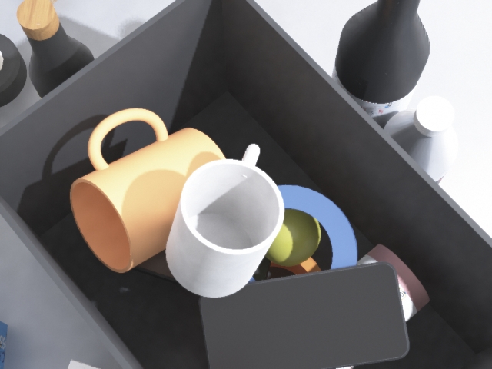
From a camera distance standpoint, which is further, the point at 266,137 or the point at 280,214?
the point at 266,137

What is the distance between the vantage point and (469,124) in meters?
0.842

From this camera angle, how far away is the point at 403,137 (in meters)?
0.656

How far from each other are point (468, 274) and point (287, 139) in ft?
0.779

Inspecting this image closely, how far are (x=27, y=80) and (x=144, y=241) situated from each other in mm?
332

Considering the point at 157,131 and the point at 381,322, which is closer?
the point at 381,322

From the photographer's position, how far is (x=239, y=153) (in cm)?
82.9

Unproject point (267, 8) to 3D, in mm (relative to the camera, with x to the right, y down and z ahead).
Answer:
(25, -199, 890)

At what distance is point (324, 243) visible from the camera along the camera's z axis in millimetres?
797

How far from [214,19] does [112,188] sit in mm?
191

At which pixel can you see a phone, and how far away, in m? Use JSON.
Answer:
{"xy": [308, 320], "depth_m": 0.631}

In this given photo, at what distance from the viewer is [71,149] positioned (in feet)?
2.304

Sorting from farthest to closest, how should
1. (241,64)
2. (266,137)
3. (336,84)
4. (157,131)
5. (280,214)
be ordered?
(266,137)
(241,64)
(157,131)
(336,84)
(280,214)

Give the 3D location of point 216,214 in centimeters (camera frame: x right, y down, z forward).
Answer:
(-2.4, 2.5, 64.3)

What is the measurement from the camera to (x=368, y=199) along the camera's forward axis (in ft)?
2.353

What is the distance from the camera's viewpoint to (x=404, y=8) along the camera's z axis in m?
0.583

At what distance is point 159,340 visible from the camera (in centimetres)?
76.6

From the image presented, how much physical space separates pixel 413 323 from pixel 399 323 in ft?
0.505
